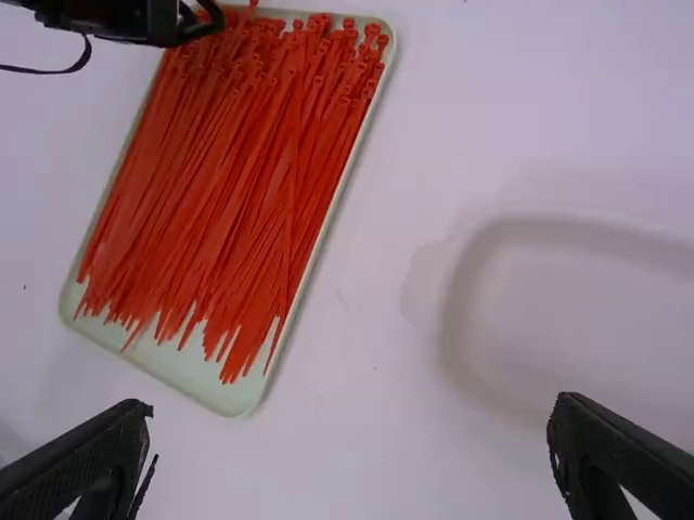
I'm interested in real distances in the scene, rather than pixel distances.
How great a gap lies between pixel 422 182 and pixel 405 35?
0.14m

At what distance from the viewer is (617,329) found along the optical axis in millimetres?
277

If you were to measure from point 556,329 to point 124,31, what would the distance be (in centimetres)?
37.7

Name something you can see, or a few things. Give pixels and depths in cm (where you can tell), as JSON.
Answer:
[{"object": "white dish", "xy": [575, 315], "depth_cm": 28.7}, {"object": "tray", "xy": [251, 401], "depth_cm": 35.5}, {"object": "ties", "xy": [239, 183]}]

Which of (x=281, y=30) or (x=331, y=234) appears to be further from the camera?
(x=281, y=30)

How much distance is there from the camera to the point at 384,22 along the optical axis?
37.4 cm

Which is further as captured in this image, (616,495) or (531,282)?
(531,282)

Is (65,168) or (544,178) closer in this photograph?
(544,178)

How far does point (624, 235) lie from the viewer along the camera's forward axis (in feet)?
0.87

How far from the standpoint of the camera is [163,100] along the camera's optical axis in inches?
17.59

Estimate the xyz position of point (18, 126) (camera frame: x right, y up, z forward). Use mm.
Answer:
(-422, 178, 540)

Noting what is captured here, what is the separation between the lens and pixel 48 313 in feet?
1.50

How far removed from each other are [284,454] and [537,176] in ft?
0.96

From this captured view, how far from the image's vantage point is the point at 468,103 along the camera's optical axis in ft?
1.13

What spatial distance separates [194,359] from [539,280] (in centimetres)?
29.5

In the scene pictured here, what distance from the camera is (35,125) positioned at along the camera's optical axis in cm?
52.9

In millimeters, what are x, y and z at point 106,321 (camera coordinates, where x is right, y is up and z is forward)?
(-241, -56, 422)

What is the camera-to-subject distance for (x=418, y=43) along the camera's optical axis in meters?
0.37
